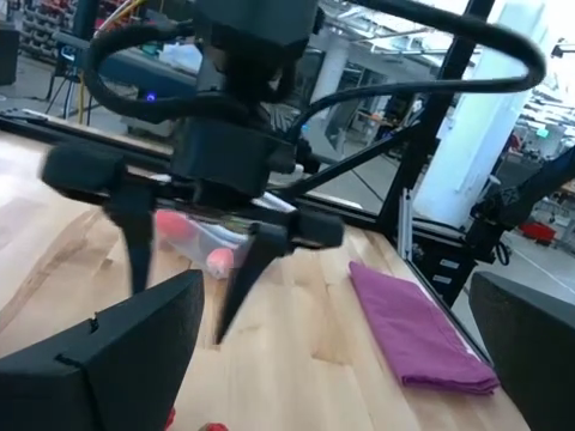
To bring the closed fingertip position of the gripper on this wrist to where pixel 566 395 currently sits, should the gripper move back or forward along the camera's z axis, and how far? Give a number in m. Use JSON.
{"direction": "back", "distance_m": 0.038}

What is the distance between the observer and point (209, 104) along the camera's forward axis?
0.201 m

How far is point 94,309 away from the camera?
365mm

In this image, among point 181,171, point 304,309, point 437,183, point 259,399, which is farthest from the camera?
point 437,183

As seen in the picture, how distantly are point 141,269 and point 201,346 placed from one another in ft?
0.478

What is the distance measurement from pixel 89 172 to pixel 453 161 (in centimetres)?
389.0

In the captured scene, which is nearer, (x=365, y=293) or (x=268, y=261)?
(x=268, y=261)

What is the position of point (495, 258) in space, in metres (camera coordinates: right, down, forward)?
(0.498, 0.102, 0.905)

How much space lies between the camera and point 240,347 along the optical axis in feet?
1.215

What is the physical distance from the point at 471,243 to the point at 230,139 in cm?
83.4

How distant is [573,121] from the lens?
429.2cm

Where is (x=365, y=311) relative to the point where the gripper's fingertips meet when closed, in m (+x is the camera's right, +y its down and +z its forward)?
(0.087, 0.105, 0.390)

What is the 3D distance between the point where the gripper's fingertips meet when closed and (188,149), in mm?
130

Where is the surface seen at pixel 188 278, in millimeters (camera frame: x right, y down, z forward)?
(-25, 16, 99)

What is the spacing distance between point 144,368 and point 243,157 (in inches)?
5.77

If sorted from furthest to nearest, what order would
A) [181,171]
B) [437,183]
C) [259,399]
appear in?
[437,183], [259,399], [181,171]

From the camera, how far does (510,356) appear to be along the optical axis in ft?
0.285

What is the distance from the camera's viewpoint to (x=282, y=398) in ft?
1.077

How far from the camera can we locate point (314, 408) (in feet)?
1.069

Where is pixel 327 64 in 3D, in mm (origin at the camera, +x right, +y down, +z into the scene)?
(451, -1698, 4341)

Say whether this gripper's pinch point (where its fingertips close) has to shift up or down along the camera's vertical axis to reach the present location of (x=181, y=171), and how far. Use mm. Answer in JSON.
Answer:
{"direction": "up", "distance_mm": 43}

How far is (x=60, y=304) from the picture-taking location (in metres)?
0.359

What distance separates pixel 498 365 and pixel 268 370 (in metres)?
0.292

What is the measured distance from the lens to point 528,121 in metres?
4.447

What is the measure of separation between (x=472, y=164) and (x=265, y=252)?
3.825m

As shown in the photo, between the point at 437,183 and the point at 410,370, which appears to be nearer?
the point at 410,370
